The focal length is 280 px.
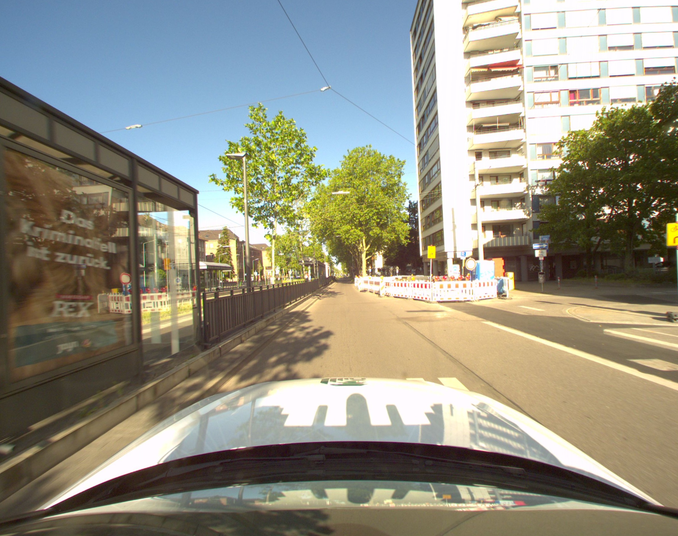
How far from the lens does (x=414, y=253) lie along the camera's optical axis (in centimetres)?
6066

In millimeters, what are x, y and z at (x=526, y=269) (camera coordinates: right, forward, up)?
(20927, 30906, -174)

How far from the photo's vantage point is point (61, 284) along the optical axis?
2.45 meters

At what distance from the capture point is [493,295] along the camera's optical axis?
50.7ft

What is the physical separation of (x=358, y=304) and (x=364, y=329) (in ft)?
20.9

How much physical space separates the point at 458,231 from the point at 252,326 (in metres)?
29.2

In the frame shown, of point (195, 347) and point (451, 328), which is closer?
point (195, 347)

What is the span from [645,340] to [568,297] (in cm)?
1006

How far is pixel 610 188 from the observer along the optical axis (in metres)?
18.2

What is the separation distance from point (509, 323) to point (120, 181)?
925 cm

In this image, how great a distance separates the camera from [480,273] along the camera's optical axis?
726 inches

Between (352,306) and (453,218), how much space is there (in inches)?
887

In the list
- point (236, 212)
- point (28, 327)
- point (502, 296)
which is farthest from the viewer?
point (502, 296)

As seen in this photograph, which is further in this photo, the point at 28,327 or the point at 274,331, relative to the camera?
the point at 274,331

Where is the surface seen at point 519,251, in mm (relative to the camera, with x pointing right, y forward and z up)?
(20026, 30846, 1770)

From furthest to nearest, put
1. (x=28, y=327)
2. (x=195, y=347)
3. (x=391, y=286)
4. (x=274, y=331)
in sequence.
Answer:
1. (x=391, y=286)
2. (x=274, y=331)
3. (x=195, y=347)
4. (x=28, y=327)

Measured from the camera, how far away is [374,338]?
6.64 meters

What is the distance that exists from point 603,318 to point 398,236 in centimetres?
3869

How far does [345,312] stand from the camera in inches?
443

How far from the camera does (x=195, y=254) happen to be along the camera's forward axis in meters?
4.70

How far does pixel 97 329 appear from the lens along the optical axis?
2.74m

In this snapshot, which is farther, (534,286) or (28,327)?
(534,286)

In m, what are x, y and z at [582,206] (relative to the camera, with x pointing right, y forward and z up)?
(18.78, 21.45, 4.66)
